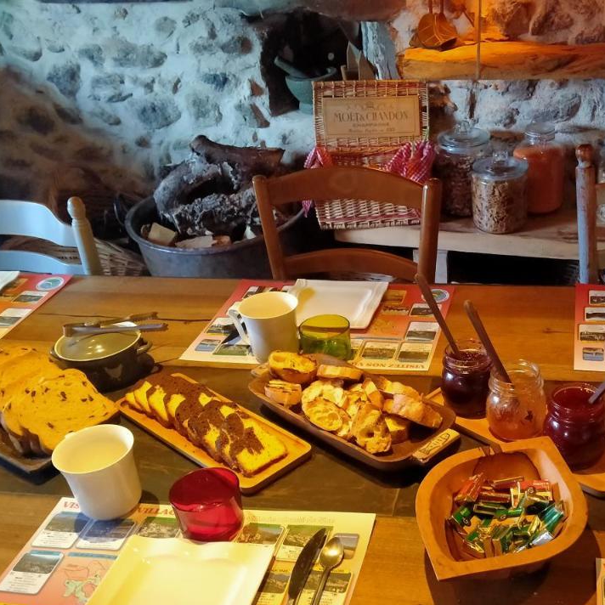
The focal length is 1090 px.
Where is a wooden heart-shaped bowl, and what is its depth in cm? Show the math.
Pixel: (496, 469)
Edges: (419, 532), (573, 479)
Size in the image = √((573 − 419)² + (532 − 479)²) = 163 px
Physical size ≈ 20.3 cm
Distance from the camera = focal length × physical size ÷ size in the image = 1090 × 20.3 ÷ 163 = 135.7 cm
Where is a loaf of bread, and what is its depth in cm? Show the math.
Pixel: (208, 421)
Edges: (138, 384), (277, 460)
Size in the image = √((277 − 138)² + (460 − 384)²) = 158 px
Physical size ≈ 22.7 cm
Distance from the camera = focal length × physical size ÷ size in the image = 1090 × 22.7 ÷ 158 = 156.6 cm
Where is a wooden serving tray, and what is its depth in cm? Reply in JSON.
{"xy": [587, 477], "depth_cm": 145.3}
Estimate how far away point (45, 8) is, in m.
3.19
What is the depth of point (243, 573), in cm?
132.6
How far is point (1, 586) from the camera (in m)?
1.35
